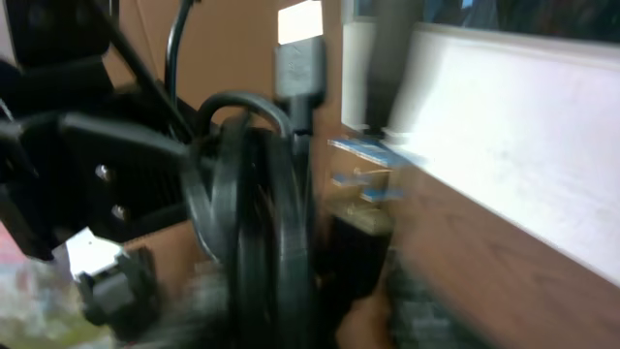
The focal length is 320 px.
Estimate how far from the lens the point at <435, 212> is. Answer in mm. 755
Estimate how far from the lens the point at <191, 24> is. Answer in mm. 836
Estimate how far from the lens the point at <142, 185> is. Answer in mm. 143
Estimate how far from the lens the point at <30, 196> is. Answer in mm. 133
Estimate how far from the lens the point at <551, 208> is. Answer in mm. 629
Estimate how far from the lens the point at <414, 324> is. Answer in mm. 61
